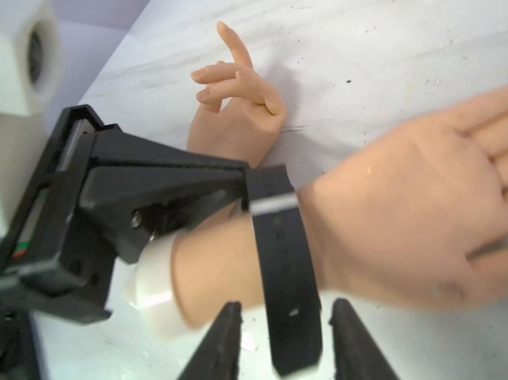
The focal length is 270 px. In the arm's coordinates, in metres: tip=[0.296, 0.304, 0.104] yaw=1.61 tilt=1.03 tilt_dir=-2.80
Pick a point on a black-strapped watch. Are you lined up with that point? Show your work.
Black-strapped watch: at (292, 299)
Going straight down, the gripper lands at: (296, 316)
Error right in the picture: about -0.001 m
Error up in the picture: about 0.005 m
Picture right, in the arm's axes = (cos(yaw), sin(yaw)) = (cos(1.61), sin(1.61)) = (-0.039, 0.999)
Picture up, in the arm's axes = (-sin(yaw), cos(yaw)) = (-0.999, -0.039)
Move = error right * picture right + error up * picture up = -0.001 * (-0.039, 0.999) + 0.005 * (-0.999, -0.039) = (-0.005, -0.001) m
Goal = tip + move = (0.296, 0.304) + (-0.005, -0.001) = (0.291, 0.303) m
Length of the move = sqrt((-0.005)^2 + (-0.001)^2) = 0.005 m
Lined up (within 0.02 m)? 0.005 < 0.02, so yes
